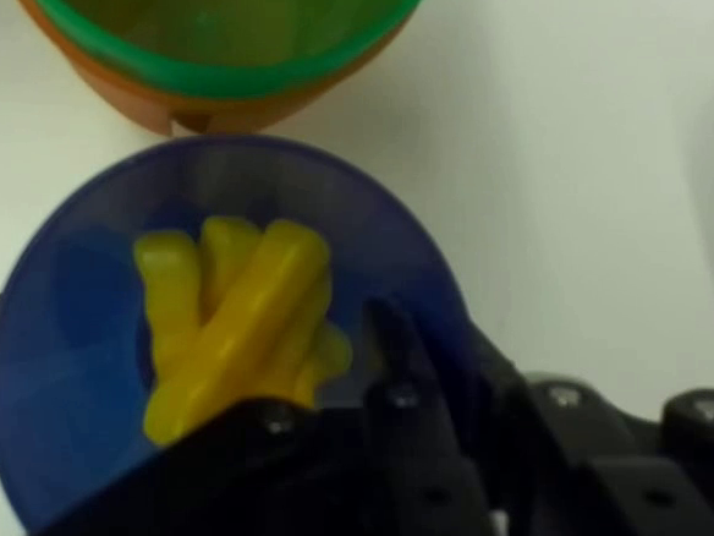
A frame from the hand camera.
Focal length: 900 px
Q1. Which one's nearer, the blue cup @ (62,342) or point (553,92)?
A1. blue cup @ (62,342)

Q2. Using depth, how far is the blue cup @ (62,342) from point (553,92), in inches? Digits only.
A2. 5.7

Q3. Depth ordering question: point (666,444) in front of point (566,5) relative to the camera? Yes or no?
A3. yes

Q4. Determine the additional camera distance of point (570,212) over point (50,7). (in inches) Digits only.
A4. 4.3

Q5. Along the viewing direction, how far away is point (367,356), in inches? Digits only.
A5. 6.1

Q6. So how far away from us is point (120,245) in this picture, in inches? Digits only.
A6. 6.3

